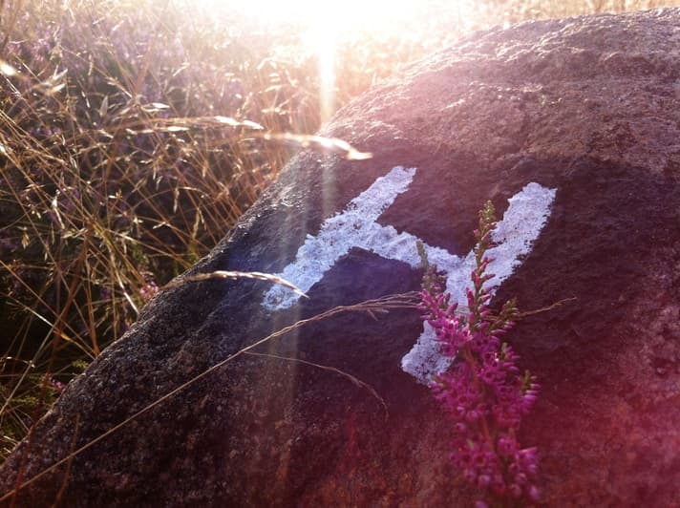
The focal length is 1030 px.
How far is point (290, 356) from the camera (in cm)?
45.1
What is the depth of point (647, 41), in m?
0.535
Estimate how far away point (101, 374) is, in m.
0.472
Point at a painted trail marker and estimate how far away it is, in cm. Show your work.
Location: (406, 249)
Edge pixels: (280, 275), (538, 235)
Size in pixels = √((538 − 280)² + (275 − 235)²) = 261 px
Real size ≈ 12.0 cm
Depth = focal length × real size / size in pixels = 1030 × 12.0 / 261 = 47.4 cm
